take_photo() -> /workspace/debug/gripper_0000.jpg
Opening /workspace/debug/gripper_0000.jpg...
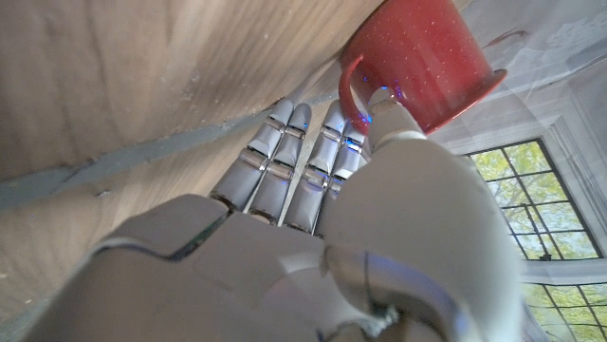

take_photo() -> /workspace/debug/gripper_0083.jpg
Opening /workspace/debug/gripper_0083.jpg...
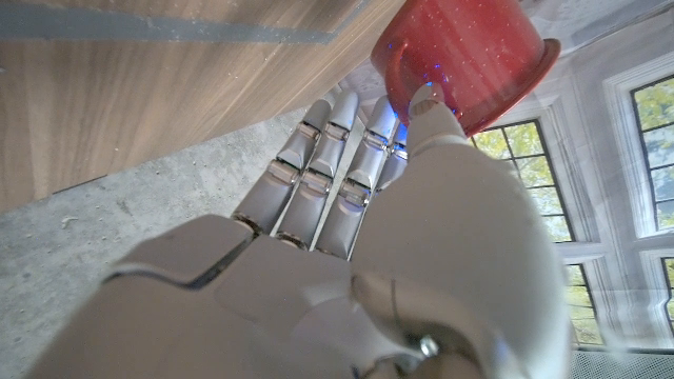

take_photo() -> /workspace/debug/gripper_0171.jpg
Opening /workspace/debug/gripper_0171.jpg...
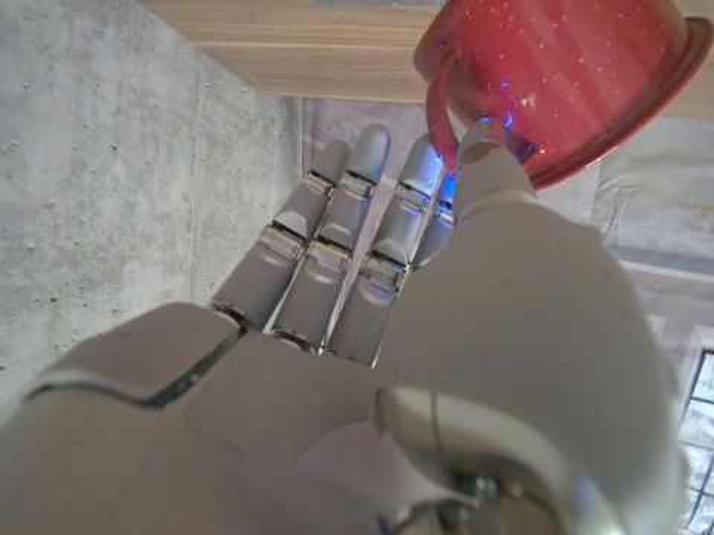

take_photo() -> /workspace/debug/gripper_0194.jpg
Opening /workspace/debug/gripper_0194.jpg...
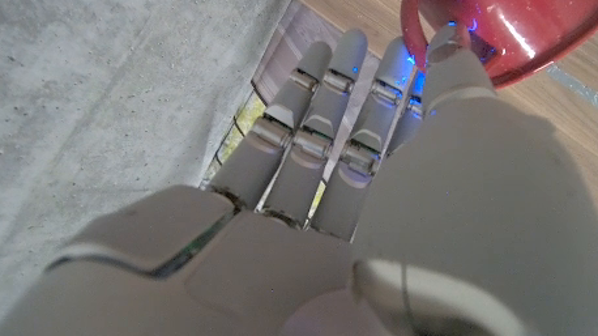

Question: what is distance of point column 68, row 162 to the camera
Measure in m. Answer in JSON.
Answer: {"result_m": 0.51}

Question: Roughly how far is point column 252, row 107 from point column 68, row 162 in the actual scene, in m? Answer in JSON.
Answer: {"result_m": 0.30}

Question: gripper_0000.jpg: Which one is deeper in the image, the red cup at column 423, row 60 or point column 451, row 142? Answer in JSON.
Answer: {"result": "point column 451, row 142"}

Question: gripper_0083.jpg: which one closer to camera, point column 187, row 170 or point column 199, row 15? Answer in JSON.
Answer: {"result": "point column 199, row 15"}

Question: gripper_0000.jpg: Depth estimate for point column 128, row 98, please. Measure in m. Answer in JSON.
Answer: {"result_m": 0.06}

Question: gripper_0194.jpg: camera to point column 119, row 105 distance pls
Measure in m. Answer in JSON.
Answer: {"result_m": 0.52}

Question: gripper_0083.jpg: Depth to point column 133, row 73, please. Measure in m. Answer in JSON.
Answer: {"result_m": 0.15}

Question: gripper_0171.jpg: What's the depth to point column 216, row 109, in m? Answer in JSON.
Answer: {"result_m": 0.52}

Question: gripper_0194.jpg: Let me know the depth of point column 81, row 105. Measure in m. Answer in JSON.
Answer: {"result_m": 0.47}

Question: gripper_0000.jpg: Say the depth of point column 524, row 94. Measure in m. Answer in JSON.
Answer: {"result_m": 0.39}

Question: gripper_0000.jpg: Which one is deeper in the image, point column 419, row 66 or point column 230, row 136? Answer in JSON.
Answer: {"result": "point column 230, row 136"}

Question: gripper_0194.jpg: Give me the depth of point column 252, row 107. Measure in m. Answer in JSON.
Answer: {"result_m": 0.62}

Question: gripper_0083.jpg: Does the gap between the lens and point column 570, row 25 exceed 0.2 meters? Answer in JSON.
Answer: {"result": true}

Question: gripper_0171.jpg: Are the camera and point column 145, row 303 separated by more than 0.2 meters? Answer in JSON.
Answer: {"result": true}

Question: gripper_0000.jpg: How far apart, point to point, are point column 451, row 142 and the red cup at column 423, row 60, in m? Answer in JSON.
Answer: {"result_m": 0.44}

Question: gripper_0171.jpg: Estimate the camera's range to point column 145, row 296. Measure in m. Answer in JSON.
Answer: {"result_m": 0.45}

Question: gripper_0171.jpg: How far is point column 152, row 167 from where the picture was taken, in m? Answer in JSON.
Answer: {"result_m": 0.43}

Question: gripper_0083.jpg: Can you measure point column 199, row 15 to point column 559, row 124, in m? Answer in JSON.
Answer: {"result_m": 0.57}

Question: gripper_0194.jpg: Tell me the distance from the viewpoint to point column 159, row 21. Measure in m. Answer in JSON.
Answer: {"result_m": 0.49}

